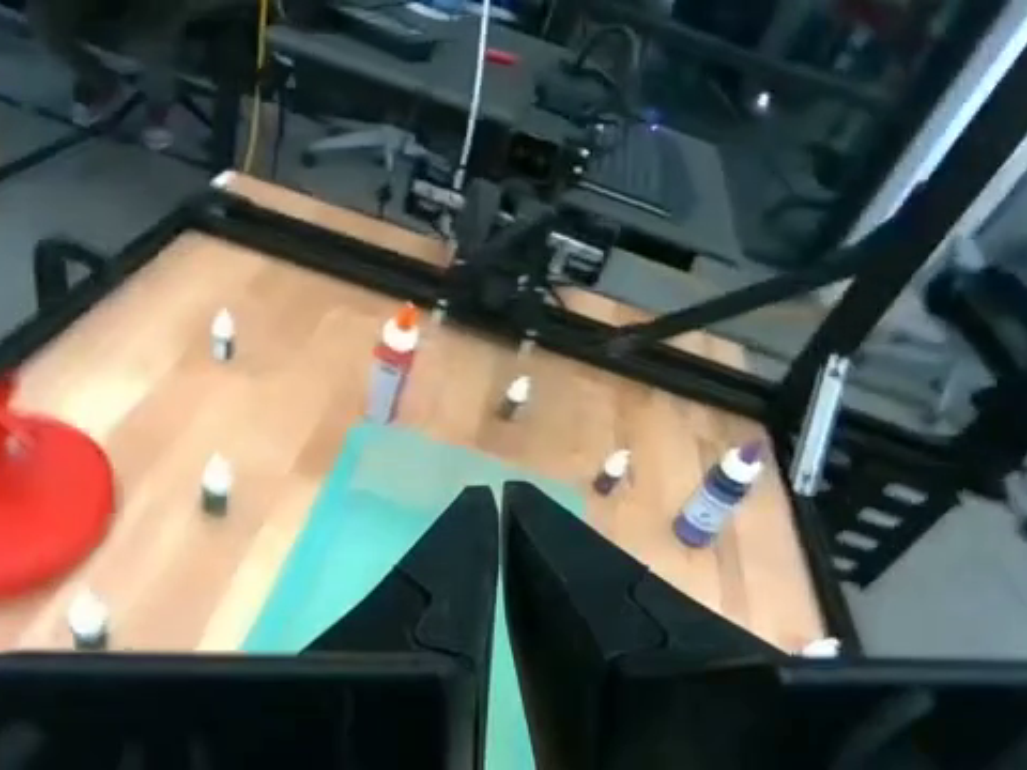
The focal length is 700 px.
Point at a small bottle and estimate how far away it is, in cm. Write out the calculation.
Pixel: (728, 480)
Edge pixels: (685, 541), (755, 441)
Apparent size = √((755 - 685)² + (541 - 441)²) = 122 px
Physical size ≈ 10.9 cm
Distance from the camera = focal length · physical size / apparent size = 700 · 10.9 / 122 = 62.5 cm
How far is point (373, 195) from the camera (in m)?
3.101
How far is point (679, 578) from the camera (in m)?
0.586
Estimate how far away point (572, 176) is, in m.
0.582
